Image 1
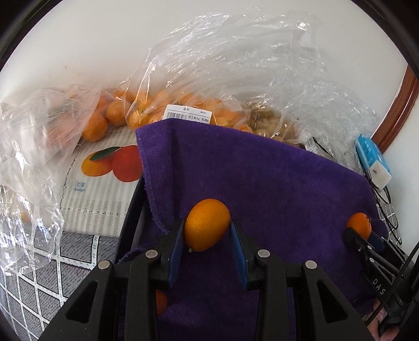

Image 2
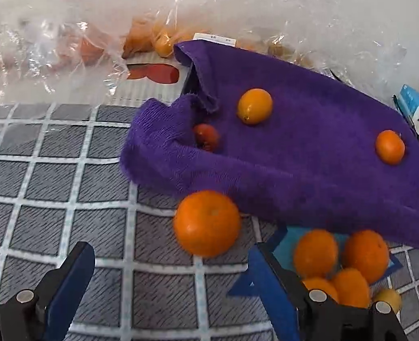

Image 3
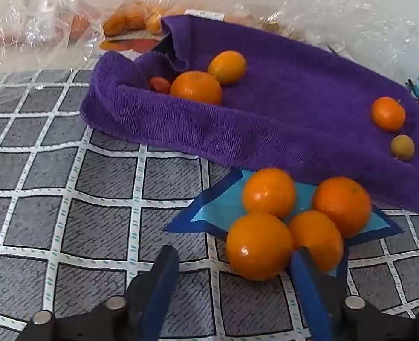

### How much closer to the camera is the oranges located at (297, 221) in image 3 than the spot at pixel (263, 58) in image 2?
15.5 centimetres

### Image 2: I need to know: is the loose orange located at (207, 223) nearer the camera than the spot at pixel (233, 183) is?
Yes

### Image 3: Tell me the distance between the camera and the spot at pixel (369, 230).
15.9 centimetres

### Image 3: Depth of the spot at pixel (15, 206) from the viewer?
12.8 centimetres

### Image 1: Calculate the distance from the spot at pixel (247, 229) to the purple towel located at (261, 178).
6.2 centimetres

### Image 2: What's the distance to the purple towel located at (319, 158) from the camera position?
22.5 centimetres

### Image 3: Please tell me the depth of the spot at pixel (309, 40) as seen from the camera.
31.5 centimetres

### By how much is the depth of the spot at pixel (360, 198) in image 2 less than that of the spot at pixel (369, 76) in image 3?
13.6 centimetres

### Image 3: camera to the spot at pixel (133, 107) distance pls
15.9 centimetres

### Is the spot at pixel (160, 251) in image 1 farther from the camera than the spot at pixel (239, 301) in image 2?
No

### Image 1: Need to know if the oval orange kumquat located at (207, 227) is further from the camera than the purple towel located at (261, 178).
No

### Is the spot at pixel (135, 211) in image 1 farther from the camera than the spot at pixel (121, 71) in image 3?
No

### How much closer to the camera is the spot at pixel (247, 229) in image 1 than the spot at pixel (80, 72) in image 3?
8.3 centimetres

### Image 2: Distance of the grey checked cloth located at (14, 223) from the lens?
12.5 centimetres

